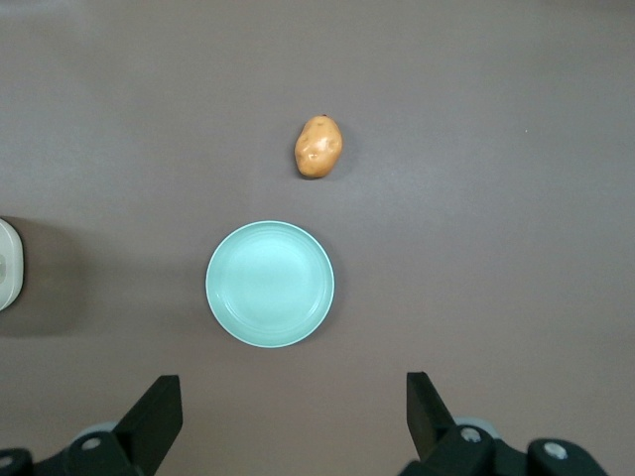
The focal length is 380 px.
Find the depth of the spot at (380, 309). In mm, please. Leave out the unit. Answer: 619
Please estimate how far the spot at (568, 348) lies from the spot at (380, 309). In mm, please. Leave out the unit. Answer: 321
Give the depth of the spot at (286, 319) relative to the camera. In mm, please. Leave out the unit. Answer: 607
How far back from the lens is the spot at (547, 45), in mm? Leave out the unit. Answer: 600
i need the depth for the spot at (360, 258)
In mm, please. Leave out the unit. Answer: 613
i need the depth for the spot at (516, 361)
In mm, please. Leave out the unit. Answer: 628
Is the spot at (568, 348) less than 300 mm from the camera? Answer: no
distance camera the spot at (211, 410)
In mm, please. Leave out the unit. Answer: 622
